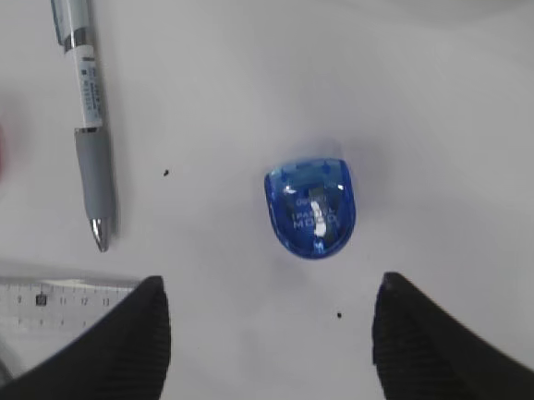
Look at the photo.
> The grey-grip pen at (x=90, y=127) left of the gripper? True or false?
True
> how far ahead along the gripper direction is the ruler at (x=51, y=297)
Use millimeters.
80 millimeters or so.
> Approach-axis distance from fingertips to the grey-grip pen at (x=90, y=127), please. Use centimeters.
I'd say 9.1 centimeters.
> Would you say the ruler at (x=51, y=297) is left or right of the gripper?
It's left for the ruler at (x=51, y=297).
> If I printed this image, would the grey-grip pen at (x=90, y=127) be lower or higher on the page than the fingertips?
In the image, the grey-grip pen at (x=90, y=127) appears higher than the fingertips.
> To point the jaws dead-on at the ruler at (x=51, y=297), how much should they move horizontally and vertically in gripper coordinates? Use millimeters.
It's 102 millimeters to the left and 63 millimeters down in the gripper's frame.
